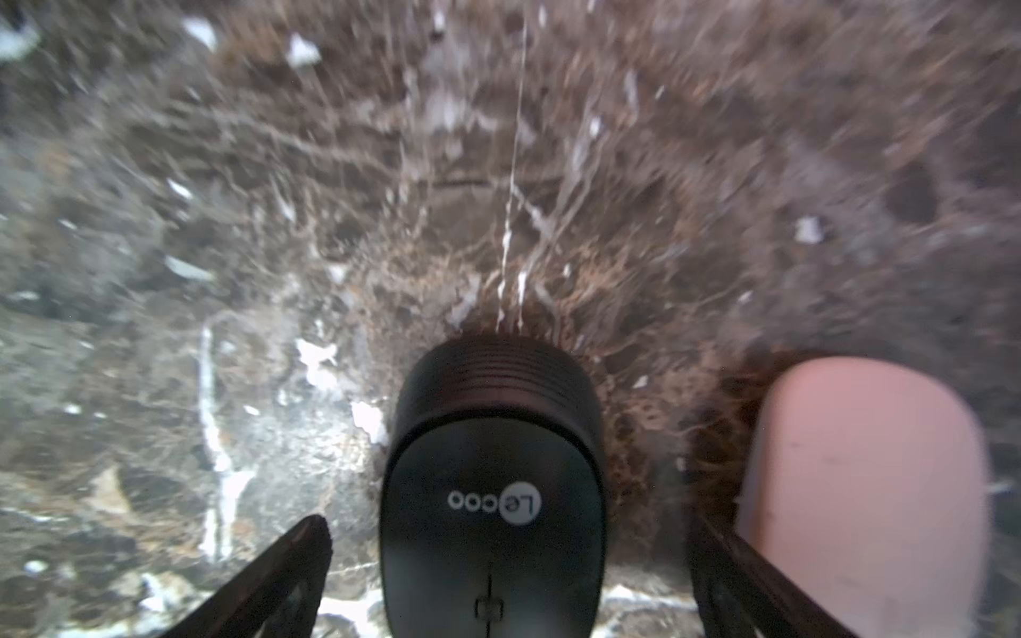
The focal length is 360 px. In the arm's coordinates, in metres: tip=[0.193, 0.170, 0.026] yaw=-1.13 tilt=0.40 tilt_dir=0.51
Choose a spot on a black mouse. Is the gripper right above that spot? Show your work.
Black mouse: at (492, 486)
Going straight down, the gripper lands at: (507, 532)
Error right in the image ≈ -0.004 m
Error up in the image ≈ 0.020 m
Image right, in the arm's axes = (cos(yaw), sin(yaw)) = (cos(-1.13), sin(-1.13)) = (0.427, -0.904)
Image up, in the arm's axes = (-sin(yaw), cos(yaw)) = (0.904, 0.427)
Move = error right × image right + error up × image up = -0.004 × (0.427, -0.904) + 0.020 × (0.904, 0.427) = (0.016, 0.012) m
New position = tip + move = (0.193, 0.170) + (0.016, 0.012) = (0.209, 0.182) m
Distance to move = √(0.016² + 0.012²) = 0.02000 m
Lined up (within 0.02 m)? 0.02000 ≥ 0.02, so no
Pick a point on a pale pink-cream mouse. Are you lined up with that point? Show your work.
Pale pink-cream mouse: at (862, 486)
Going straight down, the gripper lands at: (507, 532)
Error right in the image ≈ 0.090 m
Error up in the image ≈ 0.014 m
Image right, in the arm's axes = (cos(yaw), sin(yaw)) = (cos(-1.13), sin(-1.13)) = (0.427, -0.904)
Image up, in the arm's axes = (-sin(yaw), cos(yaw)) = (0.904, 0.427)
Move = error right × image right + error up × image up = 0.090 × (0.427, -0.904) + 0.014 × (0.904, 0.427) = (0.051, -0.075) m
New position = tip + move = (0.193, 0.170) + (0.051, -0.075) = (0.244, 0.095) m
Distance to move = √(0.051² + (-0.075)²) = 0.091 m
Lined up (within 0.02 m)? 0.091 ≥ 0.02, so no
